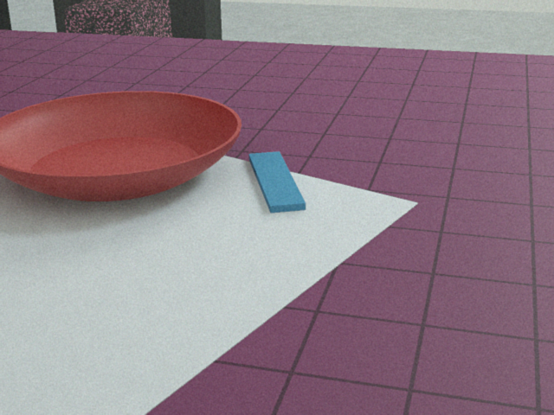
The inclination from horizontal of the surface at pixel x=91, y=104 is 58 degrees.
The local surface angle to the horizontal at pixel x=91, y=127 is 36 degrees.
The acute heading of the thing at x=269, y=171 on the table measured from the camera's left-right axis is 80 degrees.
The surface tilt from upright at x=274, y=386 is 90 degrees.
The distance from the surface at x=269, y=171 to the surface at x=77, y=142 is 13 cm.
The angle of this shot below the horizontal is 24 degrees.
